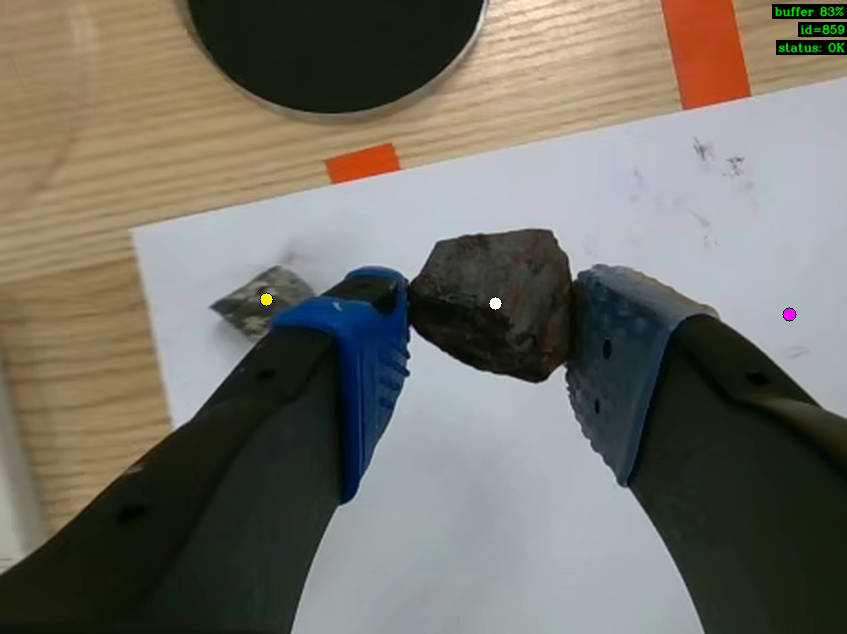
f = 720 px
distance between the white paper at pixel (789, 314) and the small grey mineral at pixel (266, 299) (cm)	14.6
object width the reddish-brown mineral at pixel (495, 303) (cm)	3.2
